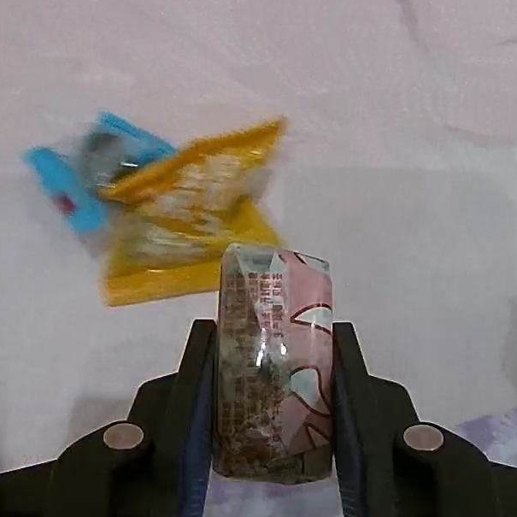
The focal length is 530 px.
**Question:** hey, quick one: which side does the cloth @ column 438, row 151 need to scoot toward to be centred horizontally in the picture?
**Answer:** left

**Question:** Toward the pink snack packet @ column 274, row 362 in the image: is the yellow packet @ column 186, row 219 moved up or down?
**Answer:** down

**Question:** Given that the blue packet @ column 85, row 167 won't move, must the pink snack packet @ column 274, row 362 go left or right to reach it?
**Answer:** left

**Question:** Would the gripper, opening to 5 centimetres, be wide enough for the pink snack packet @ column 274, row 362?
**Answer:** Yep

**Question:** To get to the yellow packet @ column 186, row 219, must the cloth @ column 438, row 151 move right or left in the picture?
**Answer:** left

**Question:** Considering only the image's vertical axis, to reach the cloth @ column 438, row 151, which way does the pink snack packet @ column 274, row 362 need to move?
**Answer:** up

